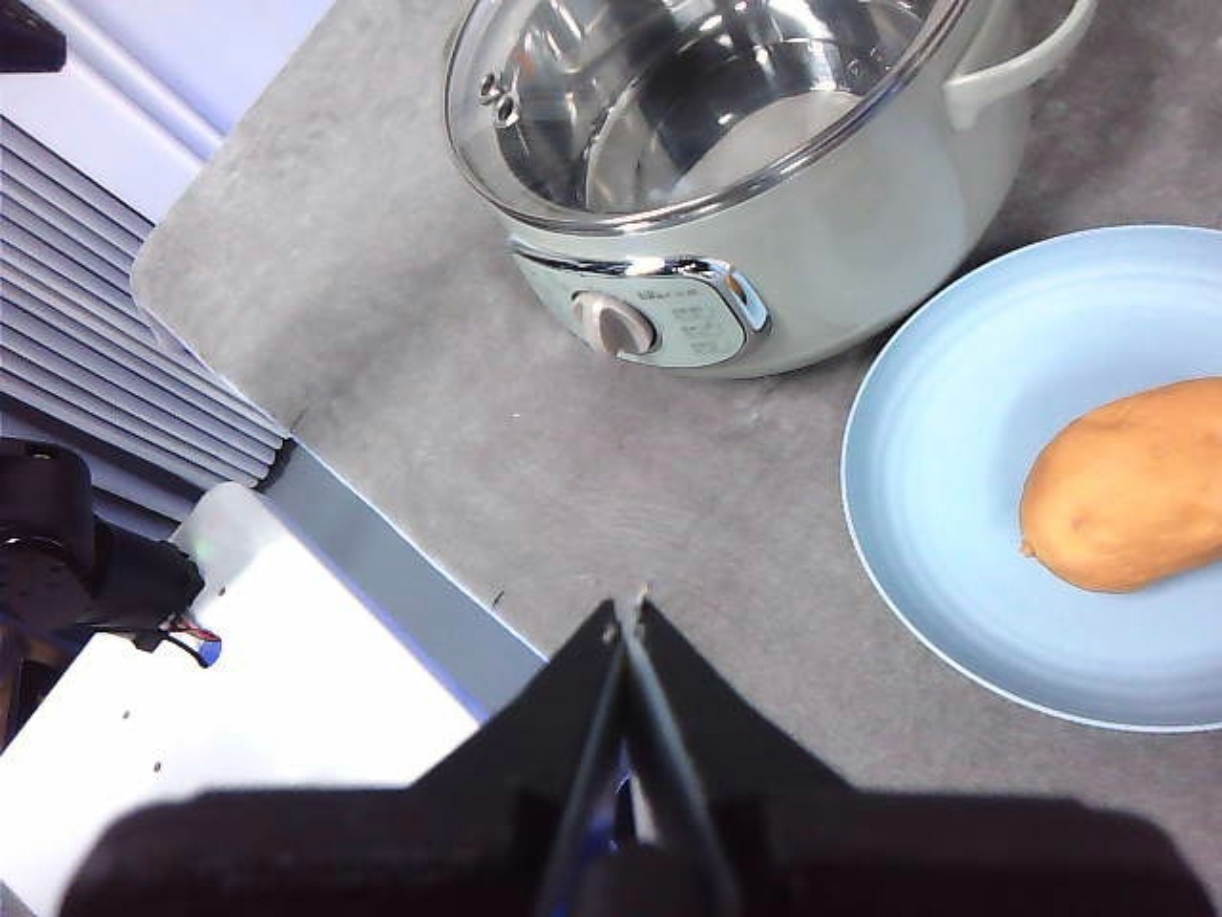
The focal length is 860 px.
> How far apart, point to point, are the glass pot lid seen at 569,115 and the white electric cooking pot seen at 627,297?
156 mm.
